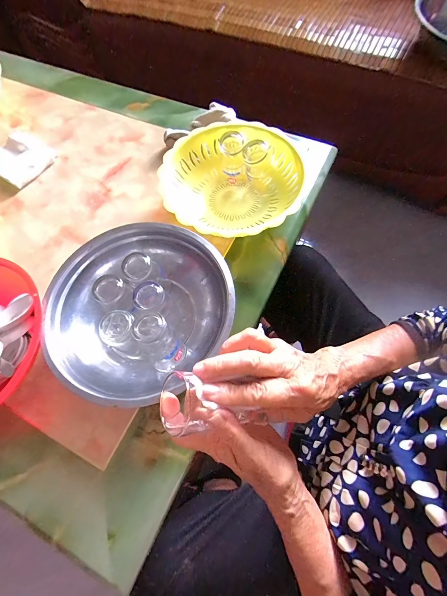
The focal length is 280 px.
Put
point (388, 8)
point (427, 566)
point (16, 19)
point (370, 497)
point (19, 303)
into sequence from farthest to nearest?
point (16, 19), point (388, 8), point (19, 303), point (370, 497), point (427, 566)

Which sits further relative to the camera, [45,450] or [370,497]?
[45,450]

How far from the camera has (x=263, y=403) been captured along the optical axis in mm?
230

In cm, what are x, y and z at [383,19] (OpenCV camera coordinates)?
(52.6, -91.8, 91.4)

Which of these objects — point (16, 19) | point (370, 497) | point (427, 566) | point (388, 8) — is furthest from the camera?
point (16, 19)

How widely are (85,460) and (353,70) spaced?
1119 mm

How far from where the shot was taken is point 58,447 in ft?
1.248

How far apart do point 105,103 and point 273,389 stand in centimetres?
77.2

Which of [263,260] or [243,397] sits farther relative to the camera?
[263,260]

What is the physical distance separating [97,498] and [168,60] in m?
1.306

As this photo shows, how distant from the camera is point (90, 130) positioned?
614 millimetres

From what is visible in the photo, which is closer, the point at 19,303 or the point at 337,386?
the point at 337,386

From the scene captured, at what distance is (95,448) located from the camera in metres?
0.375

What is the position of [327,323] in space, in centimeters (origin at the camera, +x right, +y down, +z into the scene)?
(21.3, 5.2, 56.7)

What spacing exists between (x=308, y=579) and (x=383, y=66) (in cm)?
110.9

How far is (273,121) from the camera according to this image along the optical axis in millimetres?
1146

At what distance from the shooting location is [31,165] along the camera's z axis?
1.859 feet

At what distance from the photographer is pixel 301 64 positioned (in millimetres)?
852

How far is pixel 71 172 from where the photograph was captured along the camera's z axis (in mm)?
568

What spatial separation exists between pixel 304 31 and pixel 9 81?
808 millimetres

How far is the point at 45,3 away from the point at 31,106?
76.9 centimetres

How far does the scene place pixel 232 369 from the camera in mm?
232

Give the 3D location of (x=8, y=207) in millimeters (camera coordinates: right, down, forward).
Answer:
(-420, -177, 543)
